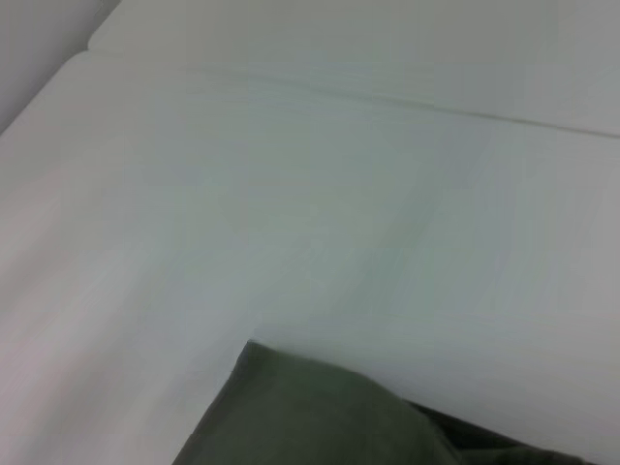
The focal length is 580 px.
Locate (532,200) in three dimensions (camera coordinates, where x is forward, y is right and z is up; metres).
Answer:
(0.378, 0.139, 0.022)

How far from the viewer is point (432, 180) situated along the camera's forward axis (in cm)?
42.0

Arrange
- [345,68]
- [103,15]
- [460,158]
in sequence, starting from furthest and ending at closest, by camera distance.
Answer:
1. [103,15]
2. [345,68]
3. [460,158]

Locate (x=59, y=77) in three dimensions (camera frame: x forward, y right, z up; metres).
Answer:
(0.751, -0.324, 0.200)

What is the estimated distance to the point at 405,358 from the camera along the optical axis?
0.354m

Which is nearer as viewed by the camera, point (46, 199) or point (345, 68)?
point (345, 68)

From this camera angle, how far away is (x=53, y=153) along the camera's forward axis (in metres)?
0.657

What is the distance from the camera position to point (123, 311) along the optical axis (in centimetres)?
47.5

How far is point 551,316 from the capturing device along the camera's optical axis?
33.3 centimetres

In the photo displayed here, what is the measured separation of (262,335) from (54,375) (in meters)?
0.186

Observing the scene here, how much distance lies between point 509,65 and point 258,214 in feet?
0.737

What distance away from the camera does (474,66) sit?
1.521ft

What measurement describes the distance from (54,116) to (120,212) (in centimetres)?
23.1

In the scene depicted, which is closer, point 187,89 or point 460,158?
point 460,158

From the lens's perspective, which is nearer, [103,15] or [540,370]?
[540,370]

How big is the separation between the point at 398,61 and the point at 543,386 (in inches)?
11.86

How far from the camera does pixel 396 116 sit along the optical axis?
1.539 feet

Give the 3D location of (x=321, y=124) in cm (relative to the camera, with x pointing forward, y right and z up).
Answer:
(50.1, 0.5, 9.4)

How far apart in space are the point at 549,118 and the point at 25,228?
1.637 feet

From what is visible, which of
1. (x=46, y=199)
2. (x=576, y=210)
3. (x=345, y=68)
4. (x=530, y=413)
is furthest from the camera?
(x=46, y=199)

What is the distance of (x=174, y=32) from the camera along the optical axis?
690 millimetres

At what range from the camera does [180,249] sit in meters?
0.486

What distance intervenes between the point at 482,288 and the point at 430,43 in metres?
0.240
